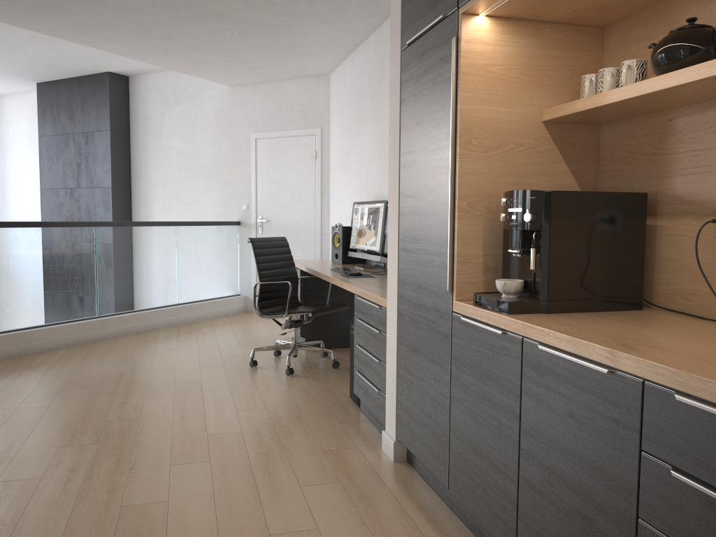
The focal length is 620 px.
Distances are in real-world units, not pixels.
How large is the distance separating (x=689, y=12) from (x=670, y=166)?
479 millimetres

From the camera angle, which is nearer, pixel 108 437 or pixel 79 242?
pixel 108 437

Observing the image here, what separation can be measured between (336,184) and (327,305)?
2074 millimetres

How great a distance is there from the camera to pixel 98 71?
7970mm

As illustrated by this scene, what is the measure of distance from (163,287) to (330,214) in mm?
1933

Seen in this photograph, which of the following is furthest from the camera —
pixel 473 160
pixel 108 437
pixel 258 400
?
pixel 258 400

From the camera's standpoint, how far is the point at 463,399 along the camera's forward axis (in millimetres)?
2221

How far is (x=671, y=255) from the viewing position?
2044 millimetres

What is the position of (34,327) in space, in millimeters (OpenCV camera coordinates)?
(-2736, 500, 5246)

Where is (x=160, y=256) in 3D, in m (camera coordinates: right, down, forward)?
(-2.05, -0.12, 6.43)

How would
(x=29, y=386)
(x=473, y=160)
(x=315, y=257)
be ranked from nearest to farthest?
(x=473, y=160) → (x=29, y=386) → (x=315, y=257)

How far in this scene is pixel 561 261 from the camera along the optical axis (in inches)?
77.6

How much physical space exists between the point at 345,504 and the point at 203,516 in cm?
55

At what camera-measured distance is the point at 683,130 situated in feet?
6.52

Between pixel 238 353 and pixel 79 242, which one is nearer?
pixel 238 353

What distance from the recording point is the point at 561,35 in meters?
2.31

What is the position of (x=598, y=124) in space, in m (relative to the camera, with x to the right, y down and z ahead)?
(0.91, -0.55, 2.36)

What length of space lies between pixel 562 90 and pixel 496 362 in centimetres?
108

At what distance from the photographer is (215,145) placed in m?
7.58

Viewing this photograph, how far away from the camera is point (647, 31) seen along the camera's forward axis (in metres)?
2.14

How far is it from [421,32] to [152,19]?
3190 millimetres

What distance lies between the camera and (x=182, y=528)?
229cm
